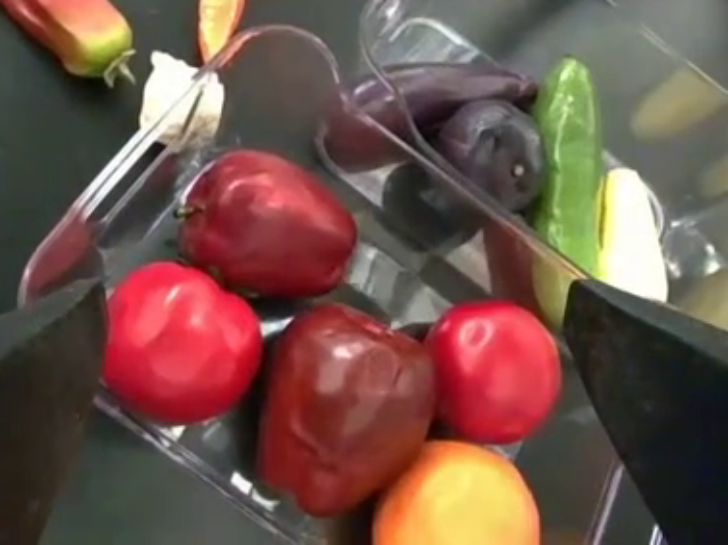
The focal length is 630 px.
To line up with the gripper, the eggplant should be shifted sideways, as seen in the image, to the left.
Seen from the camera, the offset of the eggplant near column 486, row 151 from the cucumber near column 567, row 158 is 5.8 cm left, 0.2 cm up and 3.2 cm back.
